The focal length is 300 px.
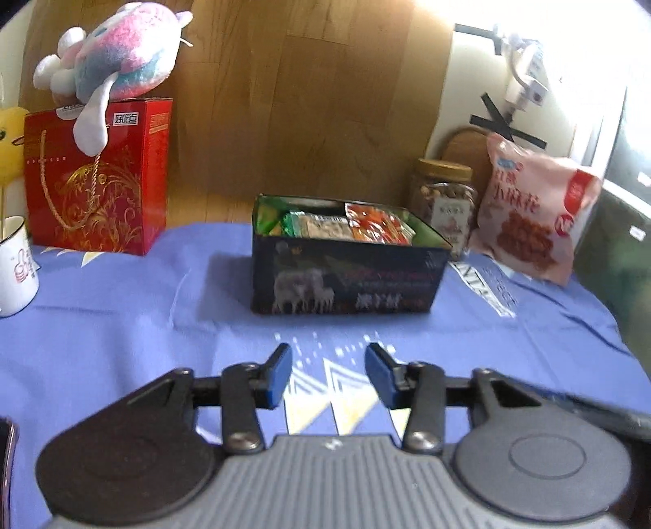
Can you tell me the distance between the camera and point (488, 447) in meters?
0.050

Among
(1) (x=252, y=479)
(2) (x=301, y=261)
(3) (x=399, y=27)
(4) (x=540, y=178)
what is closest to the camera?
(1) (x=252, y=479)

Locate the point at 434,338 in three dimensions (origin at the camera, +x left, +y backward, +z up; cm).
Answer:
(-10.3, -29.5, -6.1)

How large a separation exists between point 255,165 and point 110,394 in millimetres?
370

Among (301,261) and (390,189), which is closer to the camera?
(301,261)

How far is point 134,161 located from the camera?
271mm

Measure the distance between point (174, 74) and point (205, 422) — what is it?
439 millimetres

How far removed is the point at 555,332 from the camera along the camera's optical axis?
0.332 metres

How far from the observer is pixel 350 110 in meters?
0.404

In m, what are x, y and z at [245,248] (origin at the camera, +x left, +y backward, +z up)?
(0.113, -0.375, 0.040)

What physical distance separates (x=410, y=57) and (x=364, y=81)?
88mm

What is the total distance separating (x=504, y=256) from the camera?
19.24 inches

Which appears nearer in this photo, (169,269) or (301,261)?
(301,261)

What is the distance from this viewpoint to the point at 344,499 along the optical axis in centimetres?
4.1

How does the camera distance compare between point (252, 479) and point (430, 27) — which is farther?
point (430, 27)

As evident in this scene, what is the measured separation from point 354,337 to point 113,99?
369 mm

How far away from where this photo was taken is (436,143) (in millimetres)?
467

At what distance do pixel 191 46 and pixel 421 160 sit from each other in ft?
1.278

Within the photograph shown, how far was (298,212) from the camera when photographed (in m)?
0.346

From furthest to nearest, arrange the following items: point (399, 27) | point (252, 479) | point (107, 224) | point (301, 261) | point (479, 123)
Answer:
point (479, 123) → point (399, 27) → point (107, 224) → point (301, 261) → point (252, 479)

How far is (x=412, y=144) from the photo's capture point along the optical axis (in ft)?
1.498

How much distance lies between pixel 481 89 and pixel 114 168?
0.581 m

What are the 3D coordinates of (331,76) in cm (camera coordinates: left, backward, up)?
(0.3, -36.7, 29.3)
